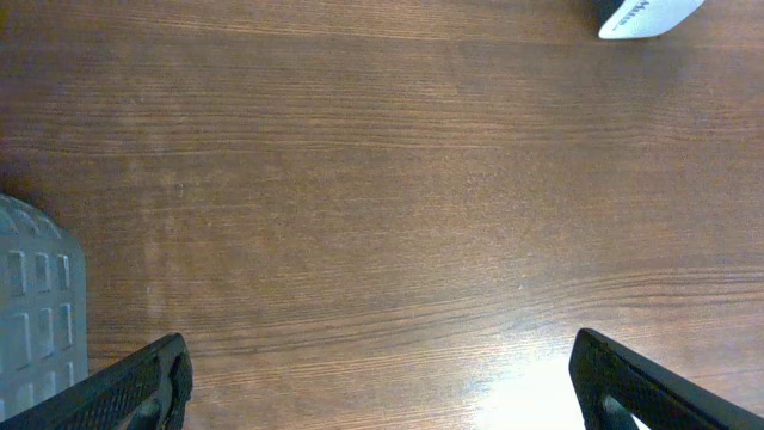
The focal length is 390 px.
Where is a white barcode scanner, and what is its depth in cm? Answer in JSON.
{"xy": [633, 18], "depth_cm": 37.0}
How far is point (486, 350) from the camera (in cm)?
34.5
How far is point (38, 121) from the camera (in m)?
0.300
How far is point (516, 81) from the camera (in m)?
0.381
